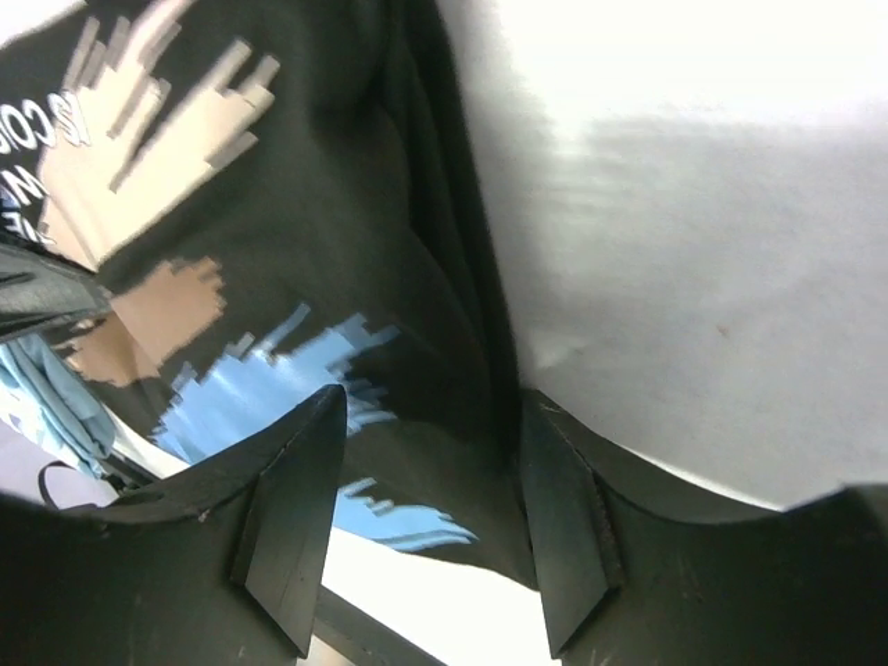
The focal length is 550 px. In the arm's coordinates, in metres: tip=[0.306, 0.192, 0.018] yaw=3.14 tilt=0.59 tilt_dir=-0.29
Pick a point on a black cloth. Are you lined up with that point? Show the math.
Black cloth: pixel (251, 208)
Going straight down, the gripper lands at: (430, 399)
Offset right in the picture ≈ -0.046 m
Offset up in the picture ≈ 0.049 m
Picture right, in the arm's axes = (cos(yaw), sin(yaw)) = (cos(3.14), sin(3.14)) = (-1.000, 0.002)
Picture up, in the arm's axes = (-sin(yaw), cos(yaw)) = (-0.002, -1.000)
Move = offset right · picture right + offset up · picture up = -0.046 · (-1.000, 0.002) + 0.049 · (-0.002, -1.000) = (0.046, -0.049) m
Target = tip + move = (0.306, 0.192) + (0.046, -0.049) = (0.352, 0.143) m
Distance to move = √(0.046² + (-0.049)²) = 0.067 m
Lined up (within 0.02 m)? 0.067 ≥ 0.02, so no
